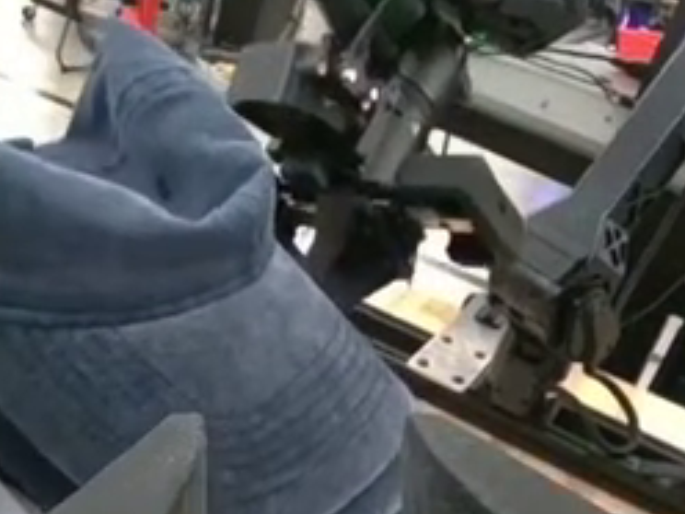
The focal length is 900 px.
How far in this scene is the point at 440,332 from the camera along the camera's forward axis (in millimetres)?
760

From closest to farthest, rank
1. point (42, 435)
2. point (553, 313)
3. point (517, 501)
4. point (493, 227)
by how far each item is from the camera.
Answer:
point (517, 501) → point (42, 435) → point (493, 227) → point (553, 313)

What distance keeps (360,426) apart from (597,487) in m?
0.434

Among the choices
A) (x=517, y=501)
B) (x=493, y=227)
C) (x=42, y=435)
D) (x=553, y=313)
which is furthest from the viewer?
(x=553, y=313)

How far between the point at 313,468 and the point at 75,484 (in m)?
0.074

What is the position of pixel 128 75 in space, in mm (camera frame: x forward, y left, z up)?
(342, 83, 70)

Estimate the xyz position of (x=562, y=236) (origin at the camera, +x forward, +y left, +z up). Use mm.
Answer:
(639, -147, 13)

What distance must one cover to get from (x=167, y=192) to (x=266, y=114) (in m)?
0.118

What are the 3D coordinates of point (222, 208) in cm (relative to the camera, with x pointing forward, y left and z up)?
(28.3, 3.9, 1.5)

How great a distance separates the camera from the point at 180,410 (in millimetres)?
263

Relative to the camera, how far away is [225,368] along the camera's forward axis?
272mm

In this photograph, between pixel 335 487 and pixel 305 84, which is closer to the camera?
pixel 335 487

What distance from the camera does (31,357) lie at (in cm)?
25.4

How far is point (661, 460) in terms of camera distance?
27.93 inches

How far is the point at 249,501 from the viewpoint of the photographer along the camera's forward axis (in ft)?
0.877

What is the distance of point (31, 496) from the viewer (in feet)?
0.828

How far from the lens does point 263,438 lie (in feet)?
0.896

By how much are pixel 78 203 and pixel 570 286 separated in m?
0.445

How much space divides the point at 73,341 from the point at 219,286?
48mm

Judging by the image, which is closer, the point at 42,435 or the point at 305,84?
the point at 42,435

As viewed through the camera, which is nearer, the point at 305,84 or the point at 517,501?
the point at 517,501

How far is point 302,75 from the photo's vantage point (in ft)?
1.327

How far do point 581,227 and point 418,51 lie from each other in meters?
0.226
